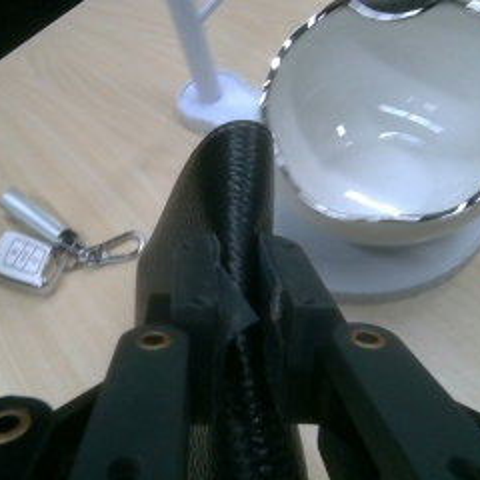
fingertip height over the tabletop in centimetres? 16.1 cm.
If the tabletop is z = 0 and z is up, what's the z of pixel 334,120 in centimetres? 6.0 cm.
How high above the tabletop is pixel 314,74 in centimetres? 8.6 cm.
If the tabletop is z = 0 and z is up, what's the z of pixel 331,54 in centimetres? 9.4 cm.
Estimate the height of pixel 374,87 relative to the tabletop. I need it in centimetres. 7.4 cm.
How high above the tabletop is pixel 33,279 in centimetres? 1.7 cm.
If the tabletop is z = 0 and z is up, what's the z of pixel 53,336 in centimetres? 0.0 cm.
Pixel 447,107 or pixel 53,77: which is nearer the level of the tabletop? Pixel 53,77.
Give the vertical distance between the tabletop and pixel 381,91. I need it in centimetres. 7.2 cm.
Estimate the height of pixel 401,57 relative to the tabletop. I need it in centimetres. 8.9 cm.
